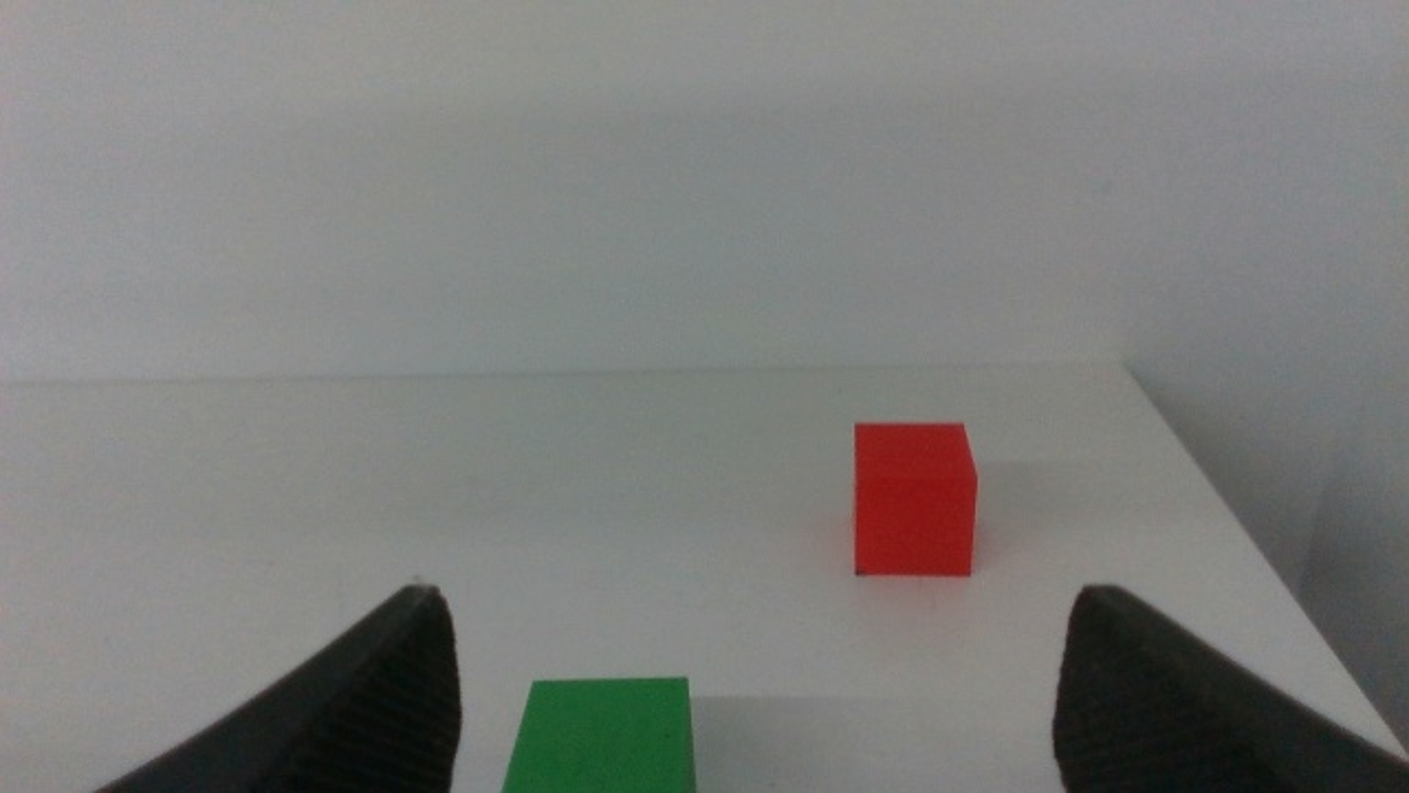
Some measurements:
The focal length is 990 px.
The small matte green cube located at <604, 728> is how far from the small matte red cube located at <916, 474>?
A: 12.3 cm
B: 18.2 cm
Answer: B
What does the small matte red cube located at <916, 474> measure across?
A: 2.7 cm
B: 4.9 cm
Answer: B
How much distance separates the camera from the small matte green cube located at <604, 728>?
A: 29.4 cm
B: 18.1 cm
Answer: A
